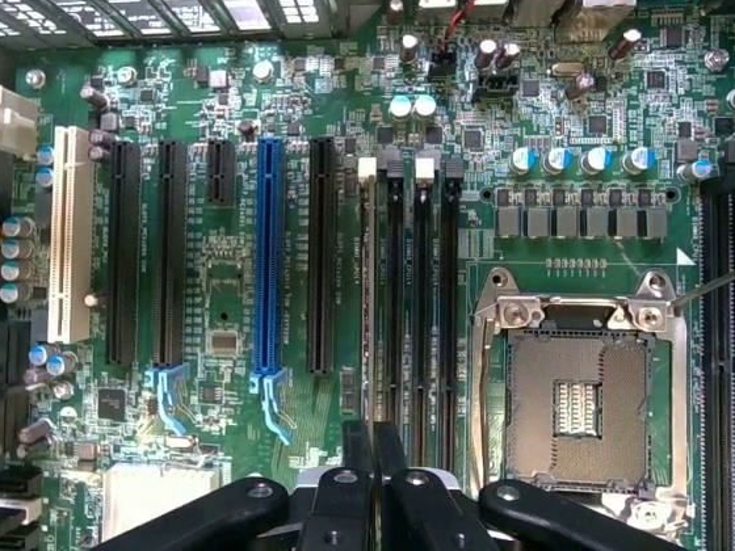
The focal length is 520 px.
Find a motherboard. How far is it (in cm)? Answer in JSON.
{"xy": [274, 243], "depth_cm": 20.2}
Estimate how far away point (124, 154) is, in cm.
20.6
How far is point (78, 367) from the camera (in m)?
0.215
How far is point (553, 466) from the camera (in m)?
0.189
